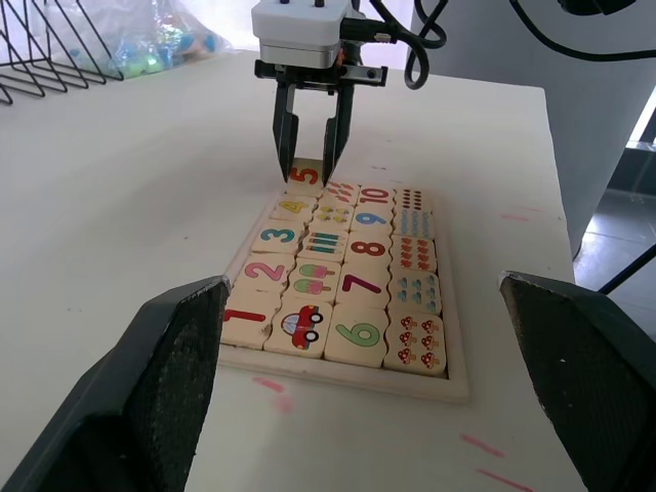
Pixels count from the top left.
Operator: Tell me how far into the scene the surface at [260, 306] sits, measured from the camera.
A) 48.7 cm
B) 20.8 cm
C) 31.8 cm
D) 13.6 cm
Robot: B
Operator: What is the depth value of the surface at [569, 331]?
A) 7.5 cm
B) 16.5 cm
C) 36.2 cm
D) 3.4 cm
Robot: A
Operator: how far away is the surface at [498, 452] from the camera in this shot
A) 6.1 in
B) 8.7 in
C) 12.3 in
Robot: A
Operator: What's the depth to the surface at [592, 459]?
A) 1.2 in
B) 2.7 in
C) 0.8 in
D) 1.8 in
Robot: B
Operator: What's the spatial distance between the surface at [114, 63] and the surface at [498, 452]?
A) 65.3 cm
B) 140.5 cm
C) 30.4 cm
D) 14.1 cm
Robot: A
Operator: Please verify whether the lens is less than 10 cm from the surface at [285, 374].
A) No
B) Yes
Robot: A
